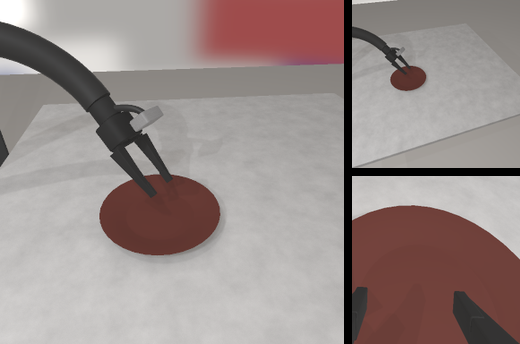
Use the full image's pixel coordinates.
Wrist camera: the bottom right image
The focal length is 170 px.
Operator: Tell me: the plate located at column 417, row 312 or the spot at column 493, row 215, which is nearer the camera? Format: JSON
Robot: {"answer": "plate located at column 417, row 312"}
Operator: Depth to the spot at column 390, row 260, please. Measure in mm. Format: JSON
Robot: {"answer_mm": 191}
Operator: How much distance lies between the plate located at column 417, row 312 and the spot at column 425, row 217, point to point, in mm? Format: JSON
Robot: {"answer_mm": 115}
